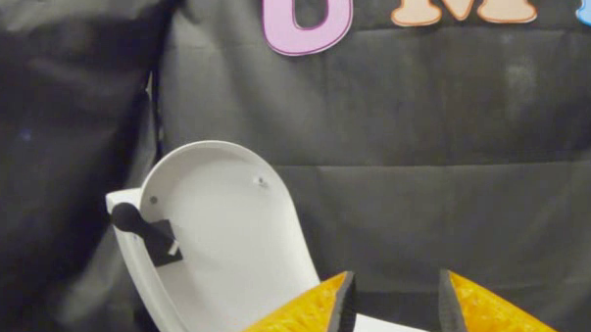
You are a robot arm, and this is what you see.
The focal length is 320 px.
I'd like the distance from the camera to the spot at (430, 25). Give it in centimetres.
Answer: 58.7
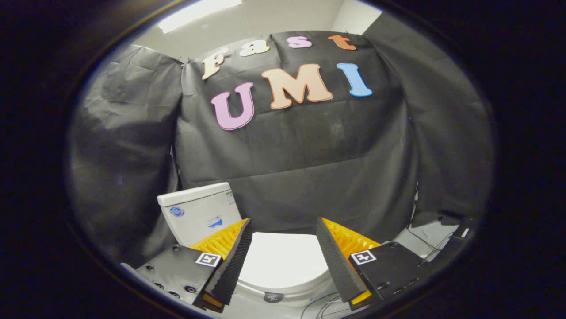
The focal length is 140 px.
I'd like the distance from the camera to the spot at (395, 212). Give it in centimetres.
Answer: 65.0
